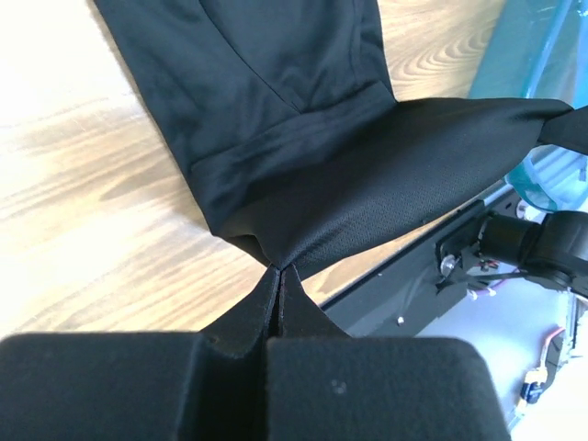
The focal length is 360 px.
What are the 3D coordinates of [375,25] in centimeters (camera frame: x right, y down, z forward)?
(7.0, -17.7, 31.6)

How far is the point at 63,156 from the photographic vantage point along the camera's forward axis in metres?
0.217

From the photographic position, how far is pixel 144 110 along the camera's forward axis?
0.235m

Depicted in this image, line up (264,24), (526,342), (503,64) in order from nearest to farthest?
1. (264,24)
2. (503,64)
3. (526,342)

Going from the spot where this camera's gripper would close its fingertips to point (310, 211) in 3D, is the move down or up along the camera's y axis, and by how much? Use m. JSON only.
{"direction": "up", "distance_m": 0.024}

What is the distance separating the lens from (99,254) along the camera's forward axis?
0.241m

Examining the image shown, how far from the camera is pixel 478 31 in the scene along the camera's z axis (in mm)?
402

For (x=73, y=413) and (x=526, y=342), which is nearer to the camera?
(x=73, y=413)

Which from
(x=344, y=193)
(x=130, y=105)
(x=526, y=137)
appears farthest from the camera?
(x=130, y=105)

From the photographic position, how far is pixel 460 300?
0.519 meters

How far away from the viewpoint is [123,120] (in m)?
0.230

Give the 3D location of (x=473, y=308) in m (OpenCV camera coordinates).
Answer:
(0.270, 0.127, 0.545)

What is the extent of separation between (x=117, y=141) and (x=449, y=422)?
0.249 meters

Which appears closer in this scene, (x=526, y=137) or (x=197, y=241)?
(x=526, y=137)

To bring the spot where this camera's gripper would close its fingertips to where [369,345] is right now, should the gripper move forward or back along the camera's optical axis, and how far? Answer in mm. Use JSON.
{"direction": "back", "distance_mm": 117}

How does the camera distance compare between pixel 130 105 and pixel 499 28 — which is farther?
pixel 499 28

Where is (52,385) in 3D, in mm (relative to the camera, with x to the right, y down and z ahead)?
(-21, 14, 30)

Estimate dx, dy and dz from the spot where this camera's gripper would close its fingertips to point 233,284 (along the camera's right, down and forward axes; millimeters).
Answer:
(-47, 32, 156)

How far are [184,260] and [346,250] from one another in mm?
162

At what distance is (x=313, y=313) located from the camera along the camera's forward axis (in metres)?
0.091

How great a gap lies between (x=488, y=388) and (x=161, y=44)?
25.8cm

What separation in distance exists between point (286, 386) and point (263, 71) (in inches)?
10.80

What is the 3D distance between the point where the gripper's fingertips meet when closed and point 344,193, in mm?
43

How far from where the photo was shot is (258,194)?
0.273 meters

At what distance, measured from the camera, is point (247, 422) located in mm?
60

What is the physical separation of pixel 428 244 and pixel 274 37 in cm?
30.0

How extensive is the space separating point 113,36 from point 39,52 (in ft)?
0.133
